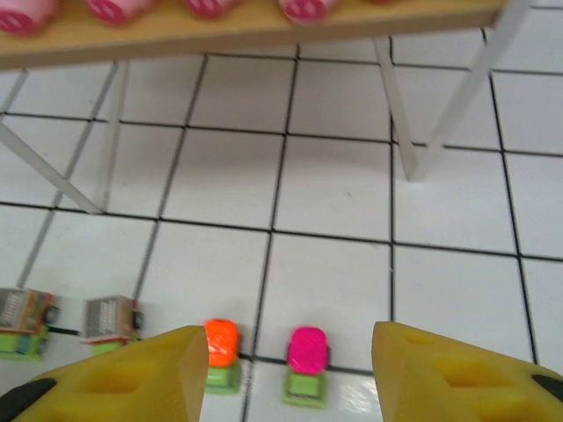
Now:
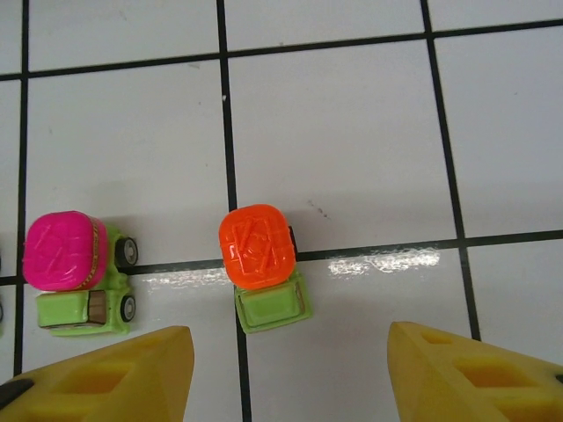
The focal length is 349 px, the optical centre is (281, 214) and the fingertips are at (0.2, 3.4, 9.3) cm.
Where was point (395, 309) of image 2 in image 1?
out of view
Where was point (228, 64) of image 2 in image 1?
[394, 250]
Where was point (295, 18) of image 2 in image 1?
[437, 229]
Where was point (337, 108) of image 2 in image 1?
[460, 291]
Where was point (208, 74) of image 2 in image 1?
[382, 253]
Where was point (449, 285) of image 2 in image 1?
out of view
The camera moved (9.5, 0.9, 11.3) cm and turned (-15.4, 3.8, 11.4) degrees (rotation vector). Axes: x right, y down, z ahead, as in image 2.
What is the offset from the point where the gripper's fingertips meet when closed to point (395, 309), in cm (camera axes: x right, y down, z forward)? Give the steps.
Match in image 1: out of view, so can't triangulate
Depth by eye ≈ 15.0 cm
Right of the camera = (x − centre x) × depth ÷ focal length = (395 − 281) × 15.0 ÷ 349 = 4.9 cm
Down from the camera = (y − centre y) × depth ÷ focal length = (309 − 214) × 15.0 ÷ 349 = 4.1 cm
Offset = (right, down, depth) − fingertips = (4.9, 4.1, 15.0) − (0.2, 3.4, 9.3) = (4.7, 0.7, 5.7) cm
If I closed now, would that point be between the fingertips? no
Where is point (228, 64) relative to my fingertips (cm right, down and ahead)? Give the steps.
Match in image 1: (394, 250)
Lens distortion: small
Without the rotation = (394, 250) rotated by (15.4, -3.8, -11.4) degrees = (366, 135)
Disparity in x = 366 − 228 = 138 px
Pixels from centre = 366 − 281 = 85 px
Depth = (focal length × move right − pixels from centre × move ahead) ÷ disparity = (349 × 9.5 − 85 × 11.3) ÷ 138 = (3315.5 − 960.5) ÷ 138 = 2355 ÷ 138 = 17.1 cm
Right of the camera = (x − centre x) × depth ÷ focal length = (228 − 281) × 17.1 ÷ 349 = -2.6 cm
Down from the camera = (y − centre y) × depth ÷ focal length = (64 − 214) × 17.1 ÷ 349 = -7.3 cm
Offset = (right, down, depth) − fingertips = (-2.6, -7.3, 17.1) − (0.2, 3.4, 9.3) = (-2.8, -10.7, 7.8) cm
If I closed now, would that point be between the fingertips? no
